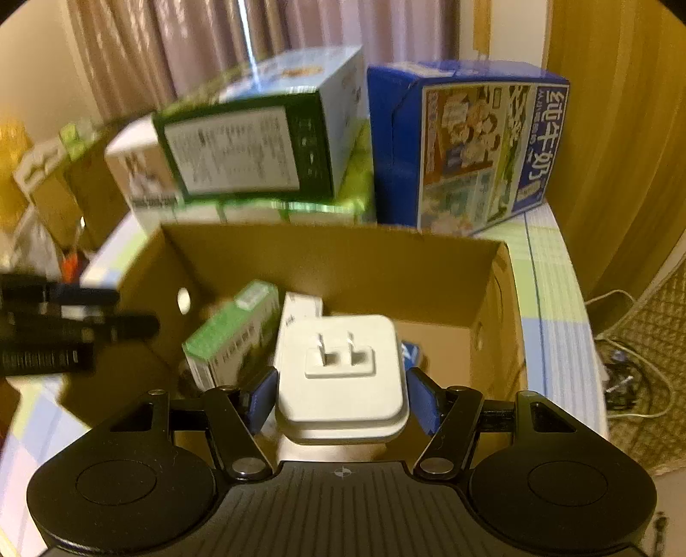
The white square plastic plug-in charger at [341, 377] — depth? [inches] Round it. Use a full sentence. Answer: The white square plastic plug-in charger at [341, 377] appears at a camera distance of 5 inches.
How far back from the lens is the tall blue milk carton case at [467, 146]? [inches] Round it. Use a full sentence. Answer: In this image, the depth of the tall blue milk carton case at [467, 146] is roughly 12 inches.
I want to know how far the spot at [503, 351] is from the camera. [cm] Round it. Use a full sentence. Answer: Seen from the camera, the spot at [503, 351] lies at a depth of 20 centimetres.
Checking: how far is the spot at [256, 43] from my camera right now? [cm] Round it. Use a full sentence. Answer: In camera coordinates, the spot at [256, 43] has a depth of 93 centimetres.
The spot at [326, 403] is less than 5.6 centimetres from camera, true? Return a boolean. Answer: false
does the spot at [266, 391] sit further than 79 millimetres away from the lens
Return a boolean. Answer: true
